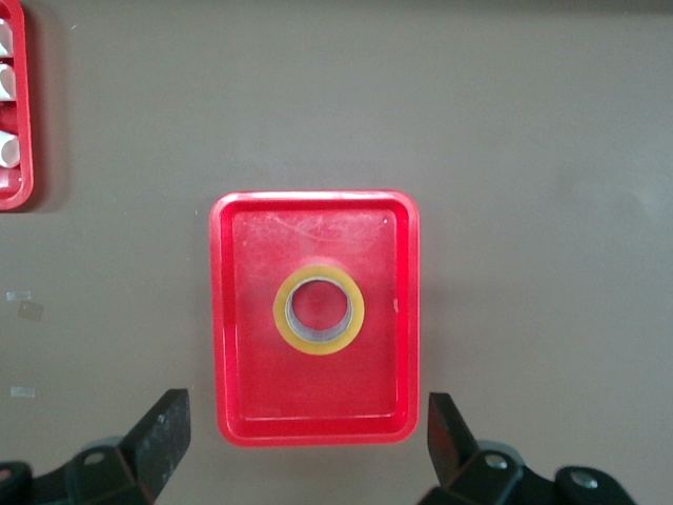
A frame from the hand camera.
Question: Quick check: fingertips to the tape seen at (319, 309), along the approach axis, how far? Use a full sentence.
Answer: Counting only the direction the gripper points, the tape seen at (319, 309) is ahead of the jaw tips by 0.383 metres.

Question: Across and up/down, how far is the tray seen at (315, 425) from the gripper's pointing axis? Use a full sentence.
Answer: The alignment correction needed for the tray seen at (315, 425) in the gripper's own frame is 0.017 metres to the left and 0.216 metres down.

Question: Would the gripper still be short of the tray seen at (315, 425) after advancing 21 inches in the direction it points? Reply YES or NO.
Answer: NO

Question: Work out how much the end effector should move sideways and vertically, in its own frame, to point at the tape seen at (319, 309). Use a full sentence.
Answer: The alignment correction needed for the tape seen at (319, 309) in the gripper frame is 0.013 metres to the left and 0.060 metres down.

